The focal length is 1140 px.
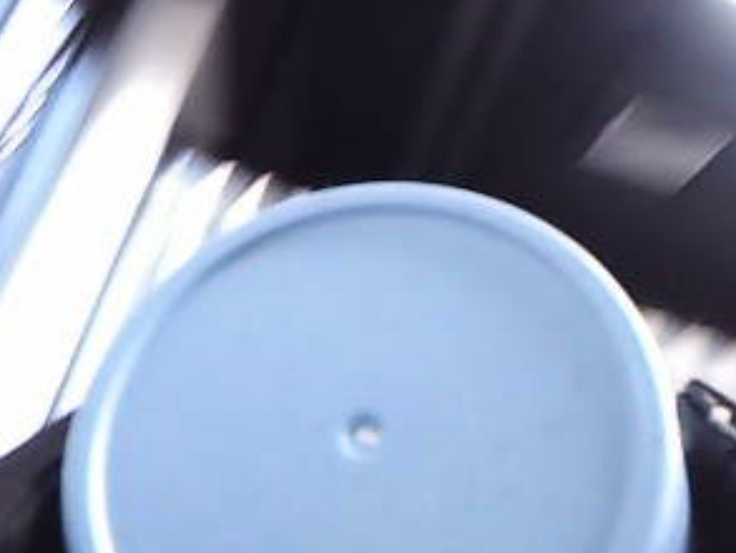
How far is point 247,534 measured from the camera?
0.099 m

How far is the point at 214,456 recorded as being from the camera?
0.340 feet

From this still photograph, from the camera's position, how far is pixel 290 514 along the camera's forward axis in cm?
10.0

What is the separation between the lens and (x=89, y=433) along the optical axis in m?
0.106

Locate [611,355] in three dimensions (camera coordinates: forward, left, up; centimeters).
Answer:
(10.4, -2.2, -0.7)

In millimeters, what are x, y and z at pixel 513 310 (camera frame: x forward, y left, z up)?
(108, -14, -3)

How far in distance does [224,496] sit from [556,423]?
30mm

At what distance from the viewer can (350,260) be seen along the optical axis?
11.3cm

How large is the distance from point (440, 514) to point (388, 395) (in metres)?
0.012

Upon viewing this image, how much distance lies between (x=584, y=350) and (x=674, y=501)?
15 mm

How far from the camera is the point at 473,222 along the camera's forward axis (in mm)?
113

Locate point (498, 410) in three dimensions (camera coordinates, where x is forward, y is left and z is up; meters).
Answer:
(0.103, -0.012, -0.012)

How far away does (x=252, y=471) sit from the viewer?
10.2 cm

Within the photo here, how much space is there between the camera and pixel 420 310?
0.109 m

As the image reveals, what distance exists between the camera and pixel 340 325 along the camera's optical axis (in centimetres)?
10.9

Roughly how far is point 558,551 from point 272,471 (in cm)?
2.6
